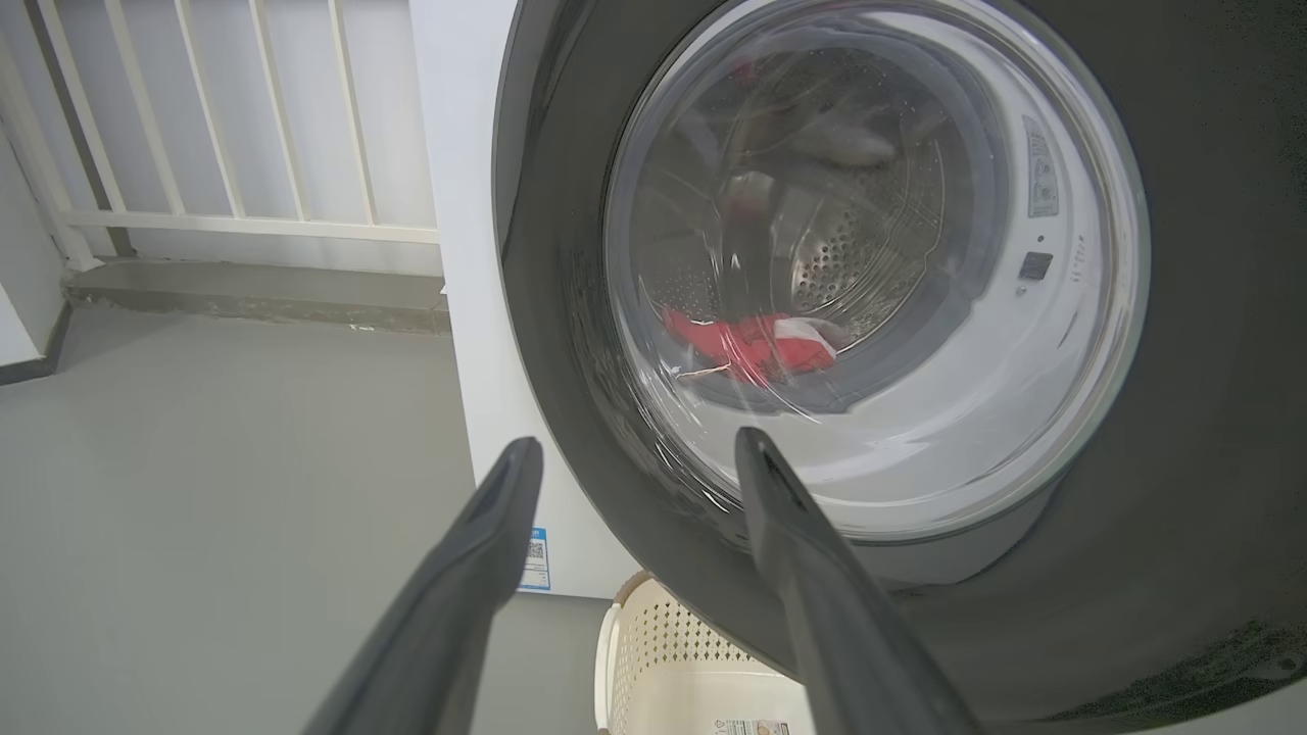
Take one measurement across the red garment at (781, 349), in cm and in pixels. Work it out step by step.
True size ≈ 13.4 cm
Edges: (693, 346), (834, 351)
Size in pixels = √((834 − 693)² + (351 − 346)²) = 141 px
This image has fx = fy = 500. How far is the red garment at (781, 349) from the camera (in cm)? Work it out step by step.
Distance = focal length × true size ÷ size in pixels = 500 × 13.4 ÷ 141 = 47.5 cm
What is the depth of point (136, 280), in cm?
105.6
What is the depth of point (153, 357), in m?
0.92
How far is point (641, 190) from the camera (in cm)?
38.5
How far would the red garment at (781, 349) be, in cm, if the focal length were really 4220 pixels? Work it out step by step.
Distance = focal length × true size ÷ size in pixels = 4220 × 13.4 ÷ 141 = 401.0 cm
